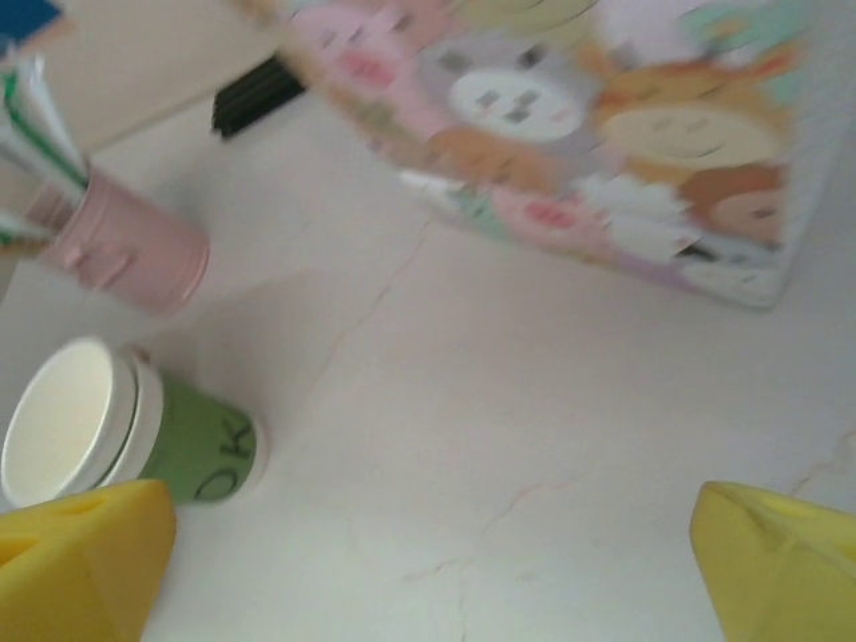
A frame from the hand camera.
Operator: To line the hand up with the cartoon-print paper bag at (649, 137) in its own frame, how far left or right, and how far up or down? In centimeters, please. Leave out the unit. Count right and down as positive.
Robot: (7, -5)
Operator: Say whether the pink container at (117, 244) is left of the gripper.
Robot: yes
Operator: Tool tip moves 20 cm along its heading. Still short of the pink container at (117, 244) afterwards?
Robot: yes
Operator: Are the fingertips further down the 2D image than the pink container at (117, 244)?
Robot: yes
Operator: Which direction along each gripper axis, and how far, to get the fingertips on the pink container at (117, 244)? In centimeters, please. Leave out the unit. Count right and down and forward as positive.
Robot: (-25, 6, 32)
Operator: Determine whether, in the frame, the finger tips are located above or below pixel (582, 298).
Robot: below
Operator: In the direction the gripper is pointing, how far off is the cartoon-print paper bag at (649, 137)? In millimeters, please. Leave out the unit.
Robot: 114
